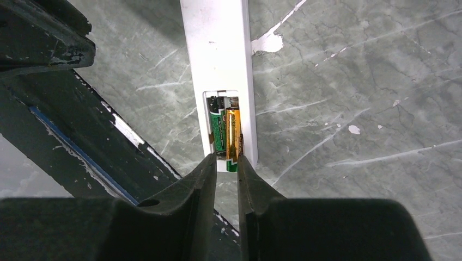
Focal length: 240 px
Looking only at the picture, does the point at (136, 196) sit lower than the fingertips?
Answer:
Yes.
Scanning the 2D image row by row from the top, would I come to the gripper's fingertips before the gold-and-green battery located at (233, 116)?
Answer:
No.
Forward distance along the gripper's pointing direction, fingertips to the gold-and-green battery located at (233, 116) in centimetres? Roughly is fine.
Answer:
About 2 centimeters.
